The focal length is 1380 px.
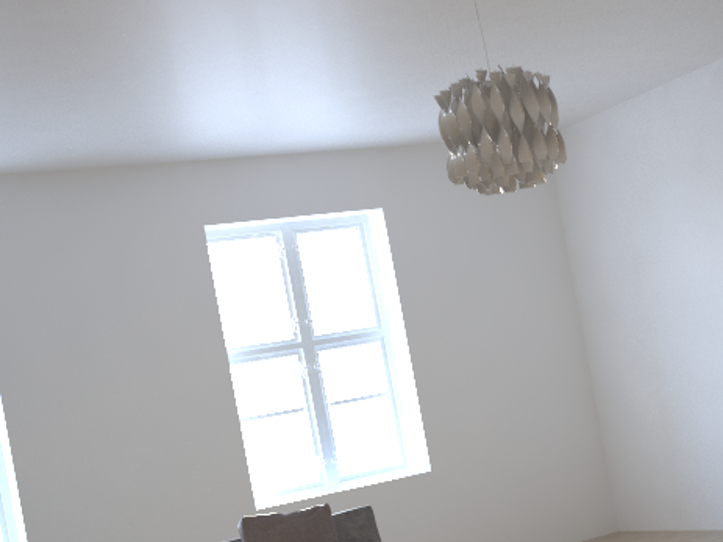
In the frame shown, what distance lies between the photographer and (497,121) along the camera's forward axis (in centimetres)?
398

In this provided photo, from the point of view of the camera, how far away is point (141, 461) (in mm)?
8012

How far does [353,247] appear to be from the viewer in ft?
29.9

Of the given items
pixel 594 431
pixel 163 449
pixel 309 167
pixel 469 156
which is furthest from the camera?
pixel 594 431

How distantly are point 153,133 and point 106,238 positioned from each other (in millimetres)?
896

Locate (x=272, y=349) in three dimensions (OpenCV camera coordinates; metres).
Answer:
(-0.54, 0.49, 8.70)

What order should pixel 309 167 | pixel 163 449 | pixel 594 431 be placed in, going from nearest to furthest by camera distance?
pixel 163 449
pixel 309 167
pixel 594 431

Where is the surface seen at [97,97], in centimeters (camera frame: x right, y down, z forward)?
(-119, -78, 658)

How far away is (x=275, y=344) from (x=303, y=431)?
576 mm

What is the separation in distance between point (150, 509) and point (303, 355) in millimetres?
1417

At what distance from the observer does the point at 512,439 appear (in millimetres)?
9104

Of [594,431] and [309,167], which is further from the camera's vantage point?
[594,431]

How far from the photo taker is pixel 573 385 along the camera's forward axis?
9.39 metres

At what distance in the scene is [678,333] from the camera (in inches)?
338

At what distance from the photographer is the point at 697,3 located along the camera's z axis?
260 inches

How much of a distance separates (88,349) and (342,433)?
5.74 ft

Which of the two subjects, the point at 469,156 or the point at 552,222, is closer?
the point at 469,156

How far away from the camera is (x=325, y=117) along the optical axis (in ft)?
25.7

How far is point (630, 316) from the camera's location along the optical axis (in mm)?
9004

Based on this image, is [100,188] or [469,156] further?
[100,188]

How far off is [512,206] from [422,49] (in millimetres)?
2929

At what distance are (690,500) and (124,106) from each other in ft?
14.2

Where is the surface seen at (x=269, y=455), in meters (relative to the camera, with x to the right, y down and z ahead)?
(-0.56, 1.14, 8.62)
